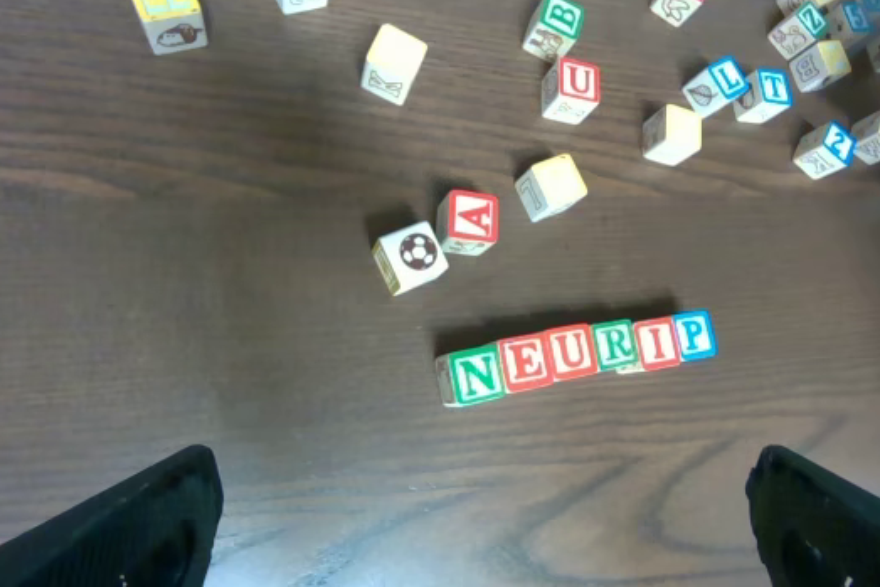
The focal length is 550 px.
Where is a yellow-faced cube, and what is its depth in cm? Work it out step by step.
Position in the image: (672, 126)
Endpoints: (671, 105), (671, 165)
Span in the image = 165 − 105 = 60 px
Physical span ≈ 4.4 cm
Distance from the camera = focal length × physical span ÷ span in the image = 550 × 4.4 ÷ 60 = 40.3 cm
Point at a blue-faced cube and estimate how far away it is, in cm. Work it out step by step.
Position in the image: (769, 98)
Endpoints: (763, 69), (763, 121)
Span in the image = 121 − 69 = 52 px
Physical span ≈ 4.1 cm
Distance from the camera = focal length × physical span ÷ span in the image = 550 × 4.1 ÷ 52 = 43.4 cm
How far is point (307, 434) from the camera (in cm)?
29.3
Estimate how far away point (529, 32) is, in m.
0.383
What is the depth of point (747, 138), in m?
0.449
